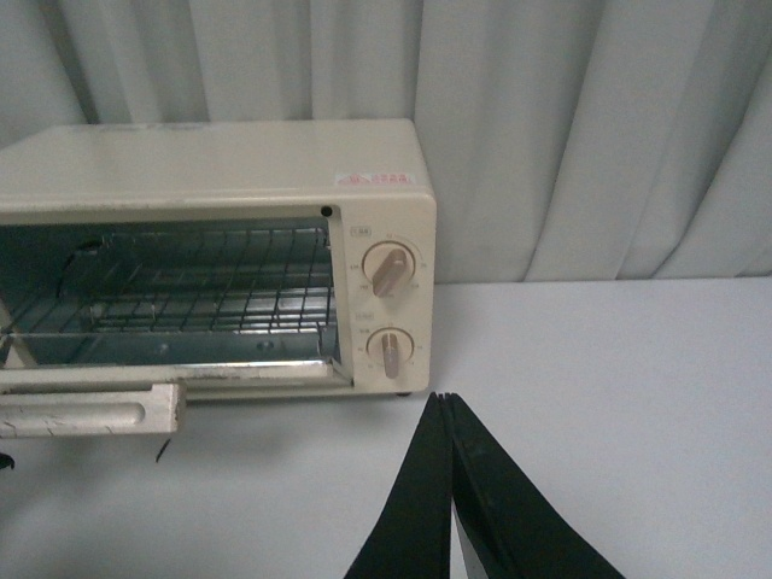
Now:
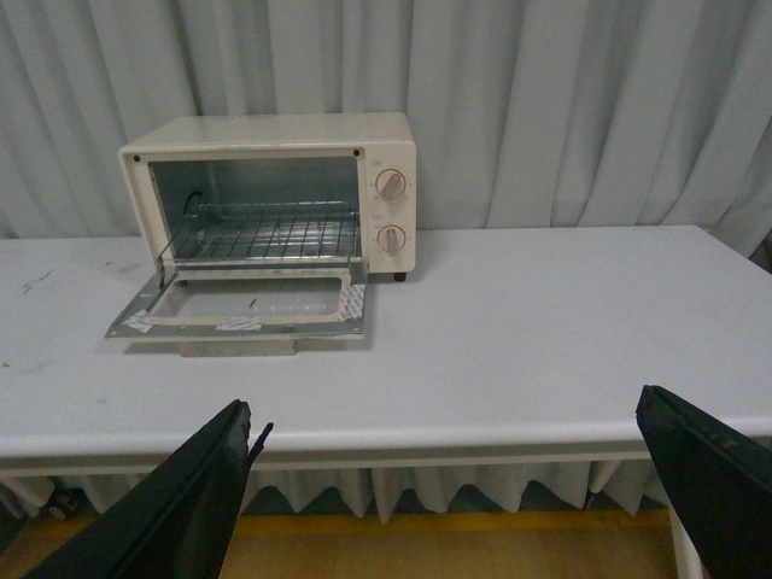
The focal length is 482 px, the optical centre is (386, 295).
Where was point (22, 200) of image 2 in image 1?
out of view
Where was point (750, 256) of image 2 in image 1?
out of view
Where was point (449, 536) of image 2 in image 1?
hidden
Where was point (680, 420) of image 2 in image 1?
on the gripper
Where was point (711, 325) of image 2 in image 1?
[732, 317]
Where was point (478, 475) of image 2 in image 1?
hidden
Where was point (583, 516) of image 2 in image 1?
hidden
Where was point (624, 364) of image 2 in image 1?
[640, 362]
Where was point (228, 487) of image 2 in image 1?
on the gripper
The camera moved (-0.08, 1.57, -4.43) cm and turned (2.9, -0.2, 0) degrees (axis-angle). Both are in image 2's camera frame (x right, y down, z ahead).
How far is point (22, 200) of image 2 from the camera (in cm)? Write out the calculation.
Same point in image 1: out of view, so can't triangulate
Estimated depth ≈ 77.1 cm
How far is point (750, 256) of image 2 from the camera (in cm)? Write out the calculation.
Same point in image 1: out of view, so can't triangulate
Estimated depth ≈ 84.3 cm
